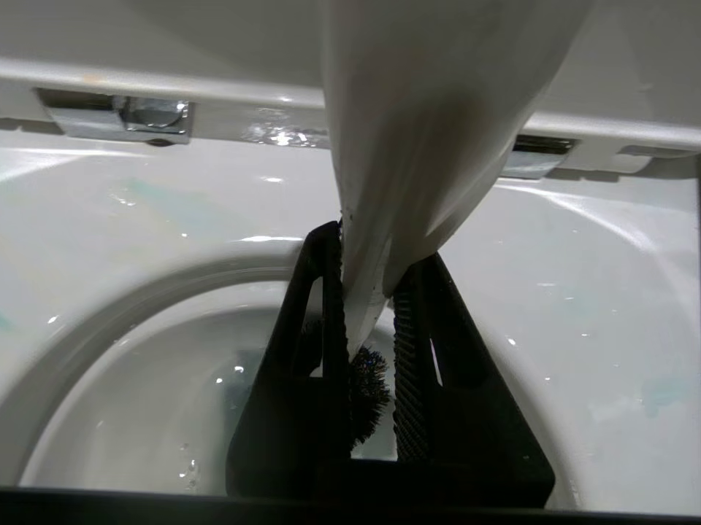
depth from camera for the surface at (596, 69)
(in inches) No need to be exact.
about 7in
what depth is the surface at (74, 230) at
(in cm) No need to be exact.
about 20cm
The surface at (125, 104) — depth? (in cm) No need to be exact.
about 19cm
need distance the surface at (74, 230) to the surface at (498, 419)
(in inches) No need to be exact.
about 8in
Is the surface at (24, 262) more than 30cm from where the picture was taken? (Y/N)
N
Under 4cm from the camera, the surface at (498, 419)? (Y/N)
N
